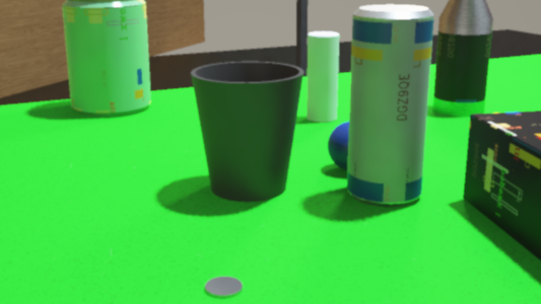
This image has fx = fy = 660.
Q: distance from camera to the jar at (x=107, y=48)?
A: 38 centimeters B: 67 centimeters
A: B
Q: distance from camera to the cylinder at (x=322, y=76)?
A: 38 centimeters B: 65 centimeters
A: B
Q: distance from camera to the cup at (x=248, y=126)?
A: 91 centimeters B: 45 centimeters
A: B
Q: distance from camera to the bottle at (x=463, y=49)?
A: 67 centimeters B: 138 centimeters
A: A
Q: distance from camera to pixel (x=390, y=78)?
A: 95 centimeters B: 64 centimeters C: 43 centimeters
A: C
